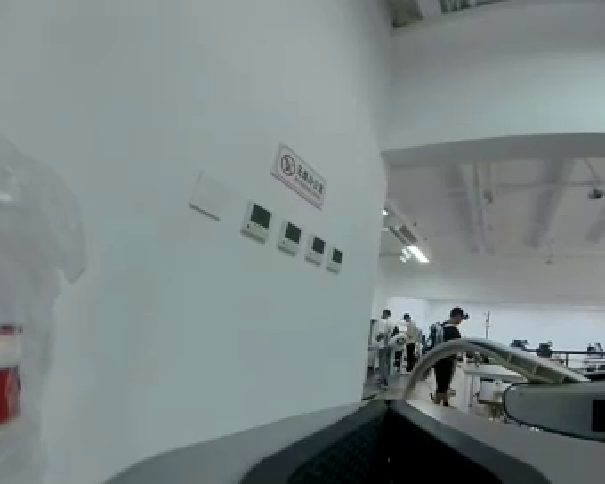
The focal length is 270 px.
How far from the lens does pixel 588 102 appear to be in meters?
0.768

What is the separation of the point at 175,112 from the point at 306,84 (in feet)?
1.751

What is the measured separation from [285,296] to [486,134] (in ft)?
3.914

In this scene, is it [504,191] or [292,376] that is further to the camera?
[504,191]

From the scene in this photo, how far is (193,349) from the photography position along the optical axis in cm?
58.2

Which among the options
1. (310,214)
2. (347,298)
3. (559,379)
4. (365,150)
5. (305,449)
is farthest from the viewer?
(365,150)

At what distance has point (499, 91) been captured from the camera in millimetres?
1096

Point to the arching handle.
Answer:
[458, 346]

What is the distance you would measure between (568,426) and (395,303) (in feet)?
16.118

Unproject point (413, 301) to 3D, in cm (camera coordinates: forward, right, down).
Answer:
(444.0, 196.2, 107.0)

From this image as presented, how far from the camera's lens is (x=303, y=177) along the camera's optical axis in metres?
0.915

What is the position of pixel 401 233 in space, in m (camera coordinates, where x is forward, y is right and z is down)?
(4.033, 1.531, -0.147)

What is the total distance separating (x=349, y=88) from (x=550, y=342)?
15.595 feet

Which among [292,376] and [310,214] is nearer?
[292,376]

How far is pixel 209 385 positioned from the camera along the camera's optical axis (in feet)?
1.960

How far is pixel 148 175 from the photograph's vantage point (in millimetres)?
536

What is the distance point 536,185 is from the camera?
2.526 m

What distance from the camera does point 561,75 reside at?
2.915 ft
